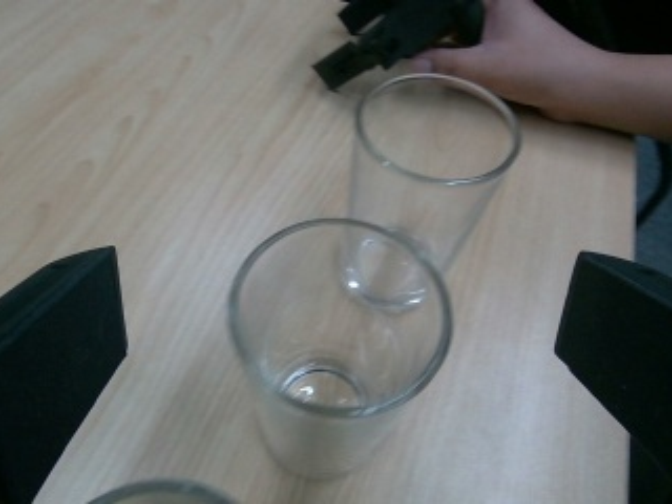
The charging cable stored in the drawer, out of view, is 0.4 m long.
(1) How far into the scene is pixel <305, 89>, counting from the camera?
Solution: 0.360 m
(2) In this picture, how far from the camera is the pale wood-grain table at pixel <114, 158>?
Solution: 0.305 m
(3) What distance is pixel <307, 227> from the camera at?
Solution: 0.145 m
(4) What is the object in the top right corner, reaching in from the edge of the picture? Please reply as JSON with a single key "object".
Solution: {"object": "a person's hand and forearm"}
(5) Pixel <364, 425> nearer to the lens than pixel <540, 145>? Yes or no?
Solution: yes
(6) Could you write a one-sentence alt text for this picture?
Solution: Clear, empty drinking glasses stand on a light wooden table between the open black jaws of a gripper, with a person's hand nearby.
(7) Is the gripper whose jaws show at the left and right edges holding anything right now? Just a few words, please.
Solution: Nothing, its jaws are open
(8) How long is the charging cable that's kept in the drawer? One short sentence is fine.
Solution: The charging cable in the drawer is 0.4 m long.
